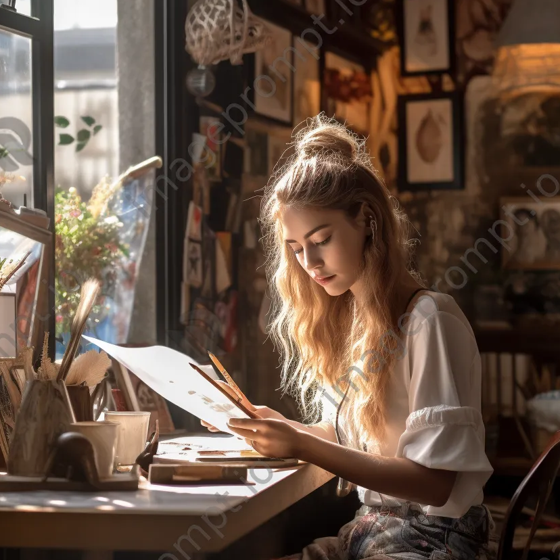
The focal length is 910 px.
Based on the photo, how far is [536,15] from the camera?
12.6ft

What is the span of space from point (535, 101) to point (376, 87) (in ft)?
2.31

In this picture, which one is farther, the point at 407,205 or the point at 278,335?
the point at 407,205

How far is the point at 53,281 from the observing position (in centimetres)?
218

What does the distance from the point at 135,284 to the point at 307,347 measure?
0.99 m

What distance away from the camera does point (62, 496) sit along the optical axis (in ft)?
4.46

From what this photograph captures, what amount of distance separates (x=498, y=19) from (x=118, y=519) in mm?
3391

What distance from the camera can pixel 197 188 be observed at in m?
2.99

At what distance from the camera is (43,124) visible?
225 cm

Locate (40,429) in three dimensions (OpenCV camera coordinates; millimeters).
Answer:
(-382, 239, 1447)

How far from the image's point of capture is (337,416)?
186 centimetres

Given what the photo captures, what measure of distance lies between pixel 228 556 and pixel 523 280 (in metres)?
1.92

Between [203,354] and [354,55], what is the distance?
5.56ft

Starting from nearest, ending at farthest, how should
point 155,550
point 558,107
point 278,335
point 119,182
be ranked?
point 155,550
point 278,335
point 119,182
point 558,107

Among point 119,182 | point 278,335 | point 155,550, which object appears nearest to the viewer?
point 155,550

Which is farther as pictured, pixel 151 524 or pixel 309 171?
pixel 309 171

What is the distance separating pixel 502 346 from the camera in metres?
3.98

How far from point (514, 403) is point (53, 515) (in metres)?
2.97

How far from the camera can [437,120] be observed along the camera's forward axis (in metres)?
4.12

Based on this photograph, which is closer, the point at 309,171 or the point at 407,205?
the point at 309,171

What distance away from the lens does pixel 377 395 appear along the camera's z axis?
5.46ft

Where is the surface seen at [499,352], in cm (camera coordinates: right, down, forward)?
(96, 32, 398)

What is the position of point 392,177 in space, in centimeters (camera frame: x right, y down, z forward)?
(52, -47, 417)
